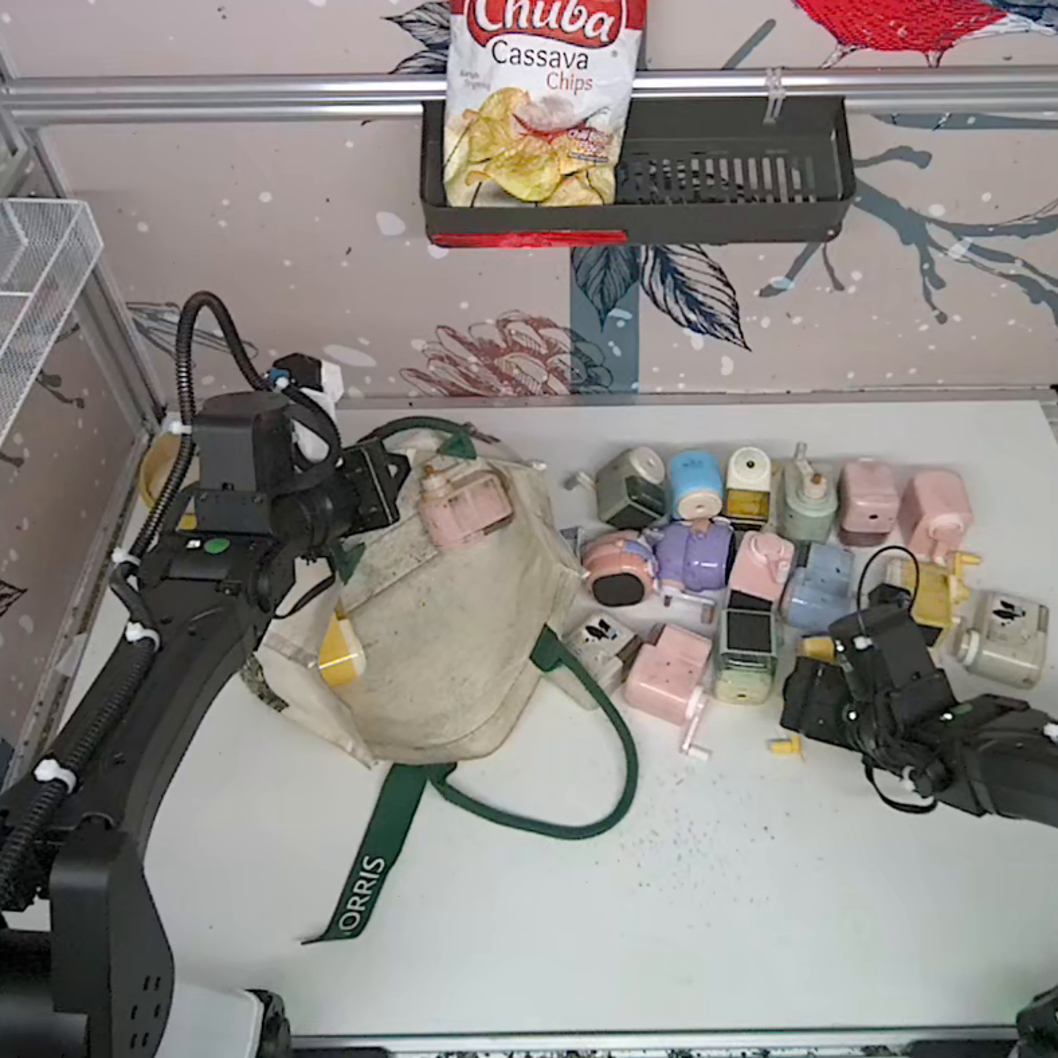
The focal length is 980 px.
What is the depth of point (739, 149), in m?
0.968
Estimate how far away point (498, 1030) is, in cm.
79.5
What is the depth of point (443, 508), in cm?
102.8
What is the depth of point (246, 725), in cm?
96.9
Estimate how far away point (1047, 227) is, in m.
1.095
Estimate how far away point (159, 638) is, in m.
0.544
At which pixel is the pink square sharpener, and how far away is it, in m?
(939, 506), 1.035 m
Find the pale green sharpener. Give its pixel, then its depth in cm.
(808, 513), 104.7 cm
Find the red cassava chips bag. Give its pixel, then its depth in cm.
(540, 87), 86.3 cm
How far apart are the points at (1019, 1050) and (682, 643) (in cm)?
41.5
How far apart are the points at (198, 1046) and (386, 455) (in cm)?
40.5
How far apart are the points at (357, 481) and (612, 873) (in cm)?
41.6
